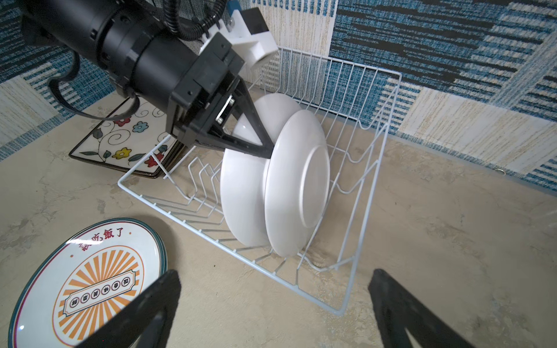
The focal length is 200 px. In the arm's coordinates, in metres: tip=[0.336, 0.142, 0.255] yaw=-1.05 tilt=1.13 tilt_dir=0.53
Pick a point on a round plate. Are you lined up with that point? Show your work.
Round plate: pixel (296, 186)
Going straight down, the gripper lands at: (280, 321)
Offset right in the picture ~ 0.023 m
Offset up in the picture ~ 0.116 m
Picture right, in the arm's axes = (cos(yaw), sin(yaw)) = (cos(-1.05), sin(-1.05)) = (0.498, -0.867)
Picture up, in the arm's axes = (-sin(yaw), cos(yaw)) = (0.867, 0.498)
Move = offset right * picture right + offset up * picture up = 0.023 * (0.498, -0.867) + 0.116 * (0.867, 0.498) = (0.112, 0.038) m
New position = tip + move = (0.336, 0.142) + (0.112, 0.038) = (0.448, 0.180) m
Length of the move = sqrt(0.112**2 + 0.038**2) = 0.118 m
Lined up (within 0.02 m)? 0.118 >= 0.02, so no
